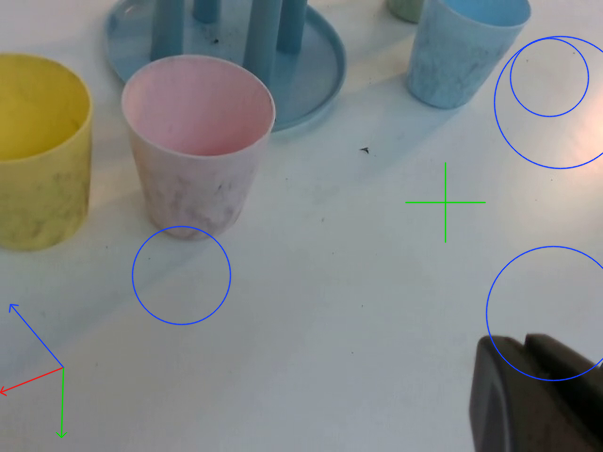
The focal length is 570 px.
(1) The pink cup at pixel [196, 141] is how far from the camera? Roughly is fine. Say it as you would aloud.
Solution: thirty-six centimetres
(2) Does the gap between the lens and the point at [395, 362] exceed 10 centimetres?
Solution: yes
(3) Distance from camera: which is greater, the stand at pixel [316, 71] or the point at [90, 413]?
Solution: the stand at pixel [316, 71]
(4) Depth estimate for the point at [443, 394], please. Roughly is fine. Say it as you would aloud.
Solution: thirty-two centimetres
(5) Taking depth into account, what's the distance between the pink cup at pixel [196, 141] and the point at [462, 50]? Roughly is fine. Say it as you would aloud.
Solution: twenty centimetres
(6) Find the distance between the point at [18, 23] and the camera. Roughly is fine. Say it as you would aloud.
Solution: forty-five centimetres
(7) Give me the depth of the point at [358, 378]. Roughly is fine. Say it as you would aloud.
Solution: thirty-two centimetres
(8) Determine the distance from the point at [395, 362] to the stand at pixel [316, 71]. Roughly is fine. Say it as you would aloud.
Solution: twenty-six centimetres
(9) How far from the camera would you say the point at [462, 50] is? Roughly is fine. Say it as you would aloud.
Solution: forty-one centimetres
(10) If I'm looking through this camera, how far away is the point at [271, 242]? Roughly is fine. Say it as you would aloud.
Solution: thirty-six centimetres
